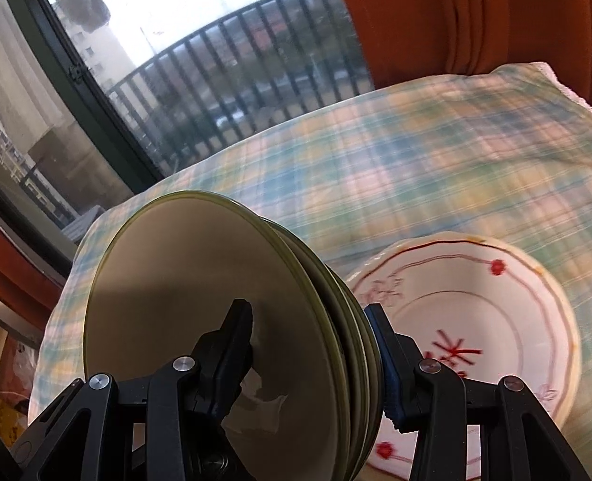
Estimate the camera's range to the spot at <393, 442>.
14.4cm

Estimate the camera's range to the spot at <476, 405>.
6.1cm

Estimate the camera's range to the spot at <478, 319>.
18.1cm

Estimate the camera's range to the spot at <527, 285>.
15.9cm

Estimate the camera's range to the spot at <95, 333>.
10.9cm

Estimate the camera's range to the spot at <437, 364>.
7.6cm

